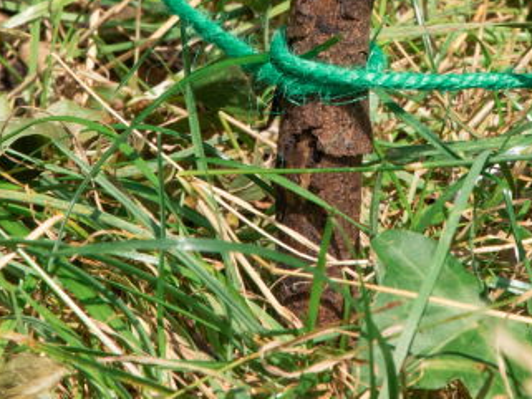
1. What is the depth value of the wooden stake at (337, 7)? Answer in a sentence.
The camera is separated from the wooden stake at (337, 7) by 0.576 metres.
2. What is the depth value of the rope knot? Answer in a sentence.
The camera is separated from the rope knot by 0.572 metres.
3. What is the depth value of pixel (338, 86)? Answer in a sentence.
The camera is separated from pixel (338, 86) by 0.582 metres.
